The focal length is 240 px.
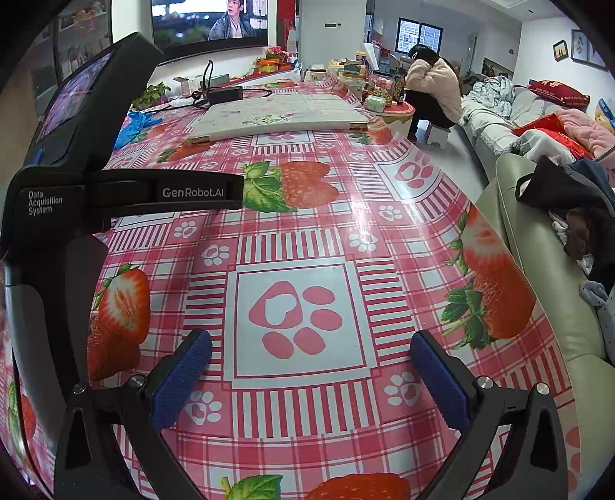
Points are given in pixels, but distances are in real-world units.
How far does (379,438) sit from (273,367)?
0.195ft

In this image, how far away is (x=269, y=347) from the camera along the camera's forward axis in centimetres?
10.9

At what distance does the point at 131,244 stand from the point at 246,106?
0.993 feet

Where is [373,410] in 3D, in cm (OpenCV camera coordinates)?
(2.8, 6.6, 8.9)

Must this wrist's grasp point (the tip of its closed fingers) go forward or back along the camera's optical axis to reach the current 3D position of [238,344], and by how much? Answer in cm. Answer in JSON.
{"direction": "back", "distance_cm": 2.0}

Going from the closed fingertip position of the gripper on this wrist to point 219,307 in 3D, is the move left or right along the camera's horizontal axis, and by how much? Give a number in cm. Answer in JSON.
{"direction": "left", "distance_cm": 5.0}

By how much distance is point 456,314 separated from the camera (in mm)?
113

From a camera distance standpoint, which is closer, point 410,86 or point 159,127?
point 159,127

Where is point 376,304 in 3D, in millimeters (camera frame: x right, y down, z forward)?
(36, 22, 123)

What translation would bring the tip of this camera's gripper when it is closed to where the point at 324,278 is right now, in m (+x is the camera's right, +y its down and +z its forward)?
(0.007, -0.028, 0.004)

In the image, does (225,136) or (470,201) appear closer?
(470,201)

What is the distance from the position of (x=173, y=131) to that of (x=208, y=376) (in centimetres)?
37.6

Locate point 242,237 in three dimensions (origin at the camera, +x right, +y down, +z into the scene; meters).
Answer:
(-0.044, -0.017, 0.153)

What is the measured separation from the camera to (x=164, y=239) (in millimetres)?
152

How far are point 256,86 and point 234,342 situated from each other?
0.607 meters

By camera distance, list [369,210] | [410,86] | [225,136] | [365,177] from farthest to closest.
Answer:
[410,86] > [225,136] > [365,177] > [369,210]

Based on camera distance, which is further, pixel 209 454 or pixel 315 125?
pixel 315 125

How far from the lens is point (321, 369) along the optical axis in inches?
4.04

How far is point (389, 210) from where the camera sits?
6.70 inches

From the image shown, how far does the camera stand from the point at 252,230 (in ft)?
0.512

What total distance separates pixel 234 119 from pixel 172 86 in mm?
2197

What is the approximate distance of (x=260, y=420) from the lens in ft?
0.283

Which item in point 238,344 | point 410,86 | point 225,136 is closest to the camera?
point 238,344

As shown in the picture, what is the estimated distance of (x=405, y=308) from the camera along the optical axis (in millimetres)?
120

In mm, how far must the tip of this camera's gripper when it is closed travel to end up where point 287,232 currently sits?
65

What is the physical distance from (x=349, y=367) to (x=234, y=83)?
2851 mm

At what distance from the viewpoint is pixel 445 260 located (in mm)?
135
